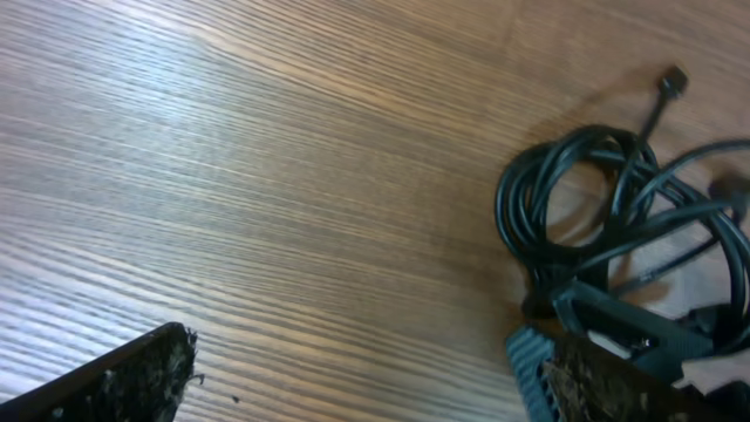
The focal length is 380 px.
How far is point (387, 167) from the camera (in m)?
0.220
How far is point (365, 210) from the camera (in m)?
0.221
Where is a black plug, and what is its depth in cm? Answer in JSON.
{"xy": [673, 82], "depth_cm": 23.9}
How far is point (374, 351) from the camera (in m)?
0.232
